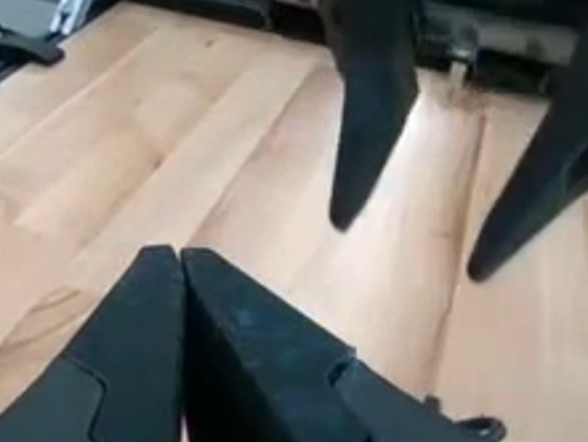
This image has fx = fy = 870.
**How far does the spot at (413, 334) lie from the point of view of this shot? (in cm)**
Looks like 44.9 centimetres.

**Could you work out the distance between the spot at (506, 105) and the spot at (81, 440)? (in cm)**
68.2 centimetres

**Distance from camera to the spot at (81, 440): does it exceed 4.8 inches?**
no

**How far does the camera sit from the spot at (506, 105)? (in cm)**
Maybe 71.1 centimetres.

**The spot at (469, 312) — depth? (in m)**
The depth is 0.474 metres.

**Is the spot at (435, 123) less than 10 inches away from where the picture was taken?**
no

